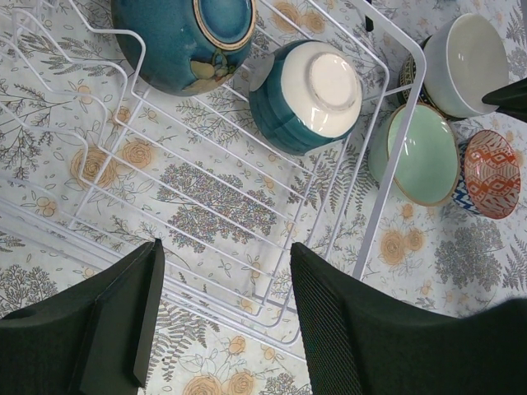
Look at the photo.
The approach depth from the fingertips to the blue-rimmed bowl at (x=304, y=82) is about 200 mm.
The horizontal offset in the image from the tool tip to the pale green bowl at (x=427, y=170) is 246 mm right.
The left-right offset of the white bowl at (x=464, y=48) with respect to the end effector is 274 mm right.
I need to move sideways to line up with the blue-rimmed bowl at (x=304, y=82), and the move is 68 mm right.
